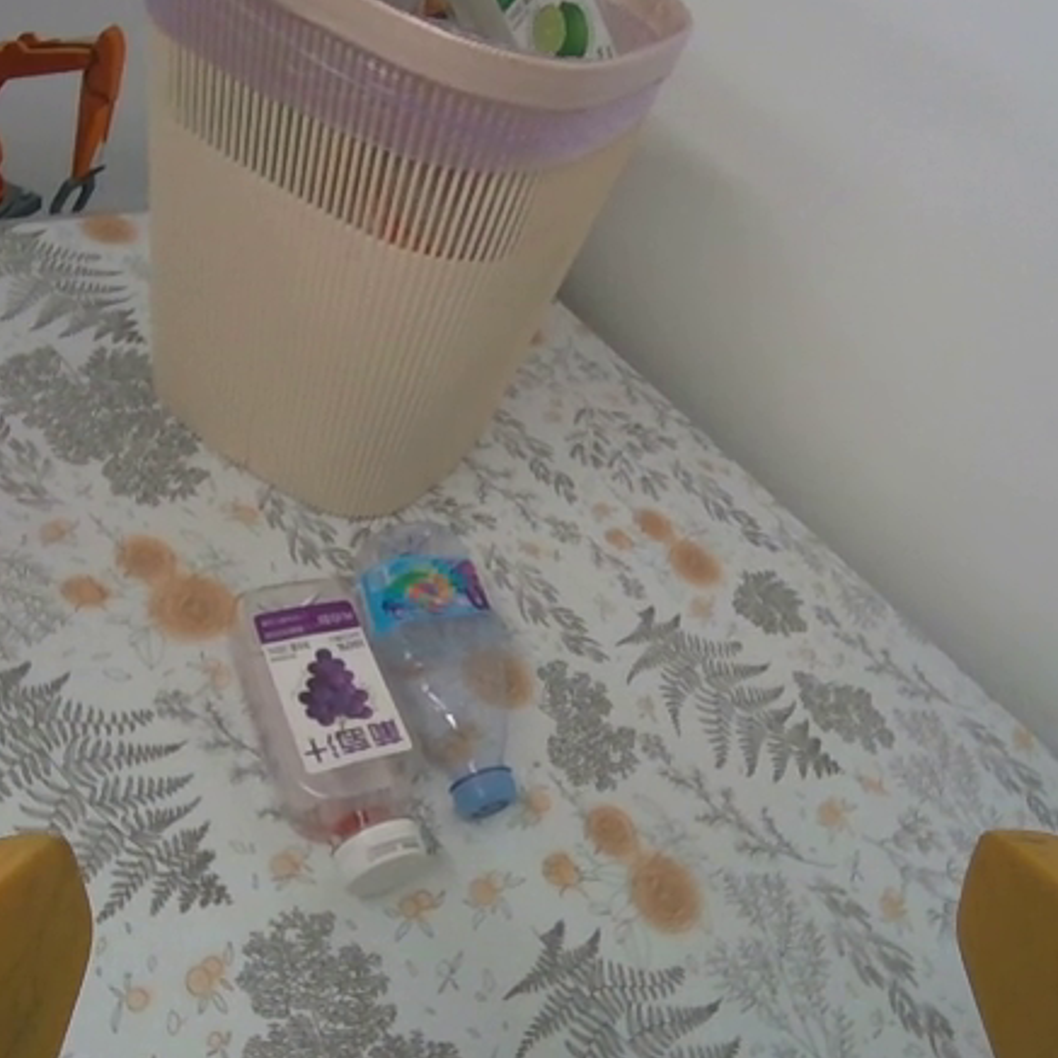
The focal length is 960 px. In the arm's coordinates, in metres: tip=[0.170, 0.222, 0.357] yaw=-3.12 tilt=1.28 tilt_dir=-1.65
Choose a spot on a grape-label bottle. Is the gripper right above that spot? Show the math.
Grape-label bottle: at (340, 751)
Where the gripper would land: below the image
Gap right in the image ≈ 0.011 m
Gap up in the image ≈ 0.203 m
Image right, in the arm's axes = (cos(yaw), sin(yaw)) = (cos(-3.12), sin(-3.12)) = (-1.000, -0.022)
Image up, in the arm's axes = (-sin(yaw), cos(yaw)) = (0.022, -1.000)
Move = gap right · image right + gap up · image up = 0.011 · (-1.000, -0.022) + 0.203 · (0.022, -1.000) = (-0.007, -0.203) m
New position = tip + move = (0.170, 0.222) + (-0.007, -0.203) = (0.163, 0.019) m
Distance to move = √((-0.007)² + (-0.203)²) = 0.203 m
Lined up (within 0.02 m)? 0.203 ≥ 0.02, so no
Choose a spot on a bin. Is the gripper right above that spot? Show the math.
Bin: at (378, 185)
Where the gripper would land: below the image
Gap right in the image ≈ -0.028 m
Gap up in the image ≈ 0.378 m
Image right, in the arm's axes = (cos(yaw), sin(yaw)) = (cos(-3.12), sin(-3.12)) = (-1.000, -0.022)
Image up, in the arm's axes = (-sin(yaw), cos(yaw)) = (0.022, -1.000)
Move = gap right · image right + gap up · image up = -0.028 · (-1.000, -0.022) + 0.378 · (0.022, -1.000) = (0.036, -0.377) m
New position = tip + move = (0.170, 0.222) + (0.036, -0.377) = (0.206, -0.155) m
Distance to move = √(0.036² + (-0.377)²) = 0.379 m
Lined up (within 0.02 m)? 0.379 ≥ 0.02, so no
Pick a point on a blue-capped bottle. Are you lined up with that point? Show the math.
Blue-capped bottle: at (437, 633)
Where the gripper would land: below the image
Gap right in the image ≈ 0.052 m
Gap up in the image ≈ 0.282 m
Image right, in the arm's axes = (cos(yaw), sin(yaw)) = (cos(-3.12), sin(-3.12)) = (-1.000, -0.022)
Image up, in the arm's axes = (-sin(yaw), cos(yaw)) = (0.022, -1.000)
Move = gap right · image right + gap up · image up = 0.052 · (-1.000, -0.022) + 0.282 · (0.022, -1.000) = (-0.046, -0.283) m
New position = tip + move = (0.170, 0.222) + (-0.046, -0.283) = (0.124, -0.061) m
Distance to move = √((-0.046)² + (-0.283)²) = 0.287 m
Lined up (within 0.02 m)? 0.287 ≥ 0.02, so no
